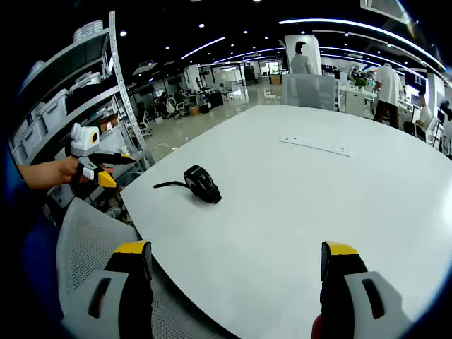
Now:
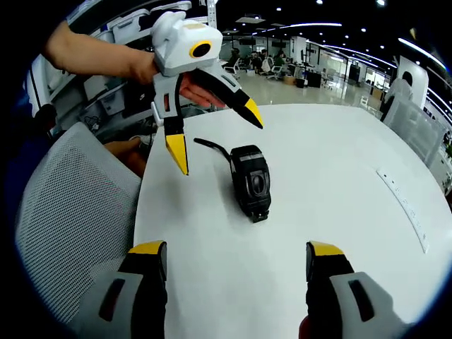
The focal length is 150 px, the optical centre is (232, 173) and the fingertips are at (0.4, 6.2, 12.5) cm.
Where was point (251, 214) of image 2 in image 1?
[212, 201]
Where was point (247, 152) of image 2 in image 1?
[192, 169]
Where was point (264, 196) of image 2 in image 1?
[212, 185]
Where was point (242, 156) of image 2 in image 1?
[191, 172]
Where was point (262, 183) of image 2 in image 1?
[208, 179]
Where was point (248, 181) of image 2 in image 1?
[201, 181]
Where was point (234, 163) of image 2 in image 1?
[189, 178]
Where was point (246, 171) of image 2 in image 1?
[197, 177]
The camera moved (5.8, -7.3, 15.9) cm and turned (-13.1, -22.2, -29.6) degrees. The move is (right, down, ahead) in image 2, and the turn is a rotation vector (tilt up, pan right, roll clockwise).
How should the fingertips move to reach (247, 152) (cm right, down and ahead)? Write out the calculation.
In image 1: (192, 169)
Lens distortion: small
Without the rotation = (192, 169) rotated by (13.1, 22.2, 29.6) degrees = (265, 131)
Parallax in y = 131 - 152 = -21 px
Pixels from centre = 131 - 173 = -42 px
Depth = (focal length × move down - pixels from centre × move ahead) / parallax = (150 × (-7.3) - (-42) × 15.9) / (-21) = (-1095 - (-667.8)) / (-21) = -427.2 / (-21) = 20.3 cm
Right of the camera = (x - centre x) × depth / focal length = (247 - 232) × 20.3 / 150 = 2.0 cm
Down from the camera = (y - centre y) × depth / focal length = (152 - 173) × 20.3 / 150 = -2.8 cm
Offset = (right, down, depth) - fingertips = (2.0, -2.8, 20.3) - (0.4, 6.2, 12.5) = (1.6, -9.0, 7.8) cm
Between the fingers? no
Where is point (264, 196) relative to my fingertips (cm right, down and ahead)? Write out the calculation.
In image 1: (212, 185)
Lens distortion: small
Without the rotation = (212, 185) rotated by (13.1, 22.2, 29.6) degrees = (274, 155)
Parallax in y = 155 - 196 = -41 px
Pixels from centre = 155 - 173 = -18 px
Depth = (focal length × move down - pixels from centre × move ahead) / parallax = (150 × (-7.3) - (-18) × 15.9) / (-41) = (-1095 - (-286.2)) / (-41) = -808.8 / (-41) = 19.7 cm
Right of the camera ≈ 4.4 cm
Down from the camera ≈ 3.2 cm
Offset = (right, down, depth) - fingertips = (4.4, 3.2, 19.7) - (0.4, 6.2, 12.5) = (4.0, -3.0, 7.2) cm
Between the fingers? no
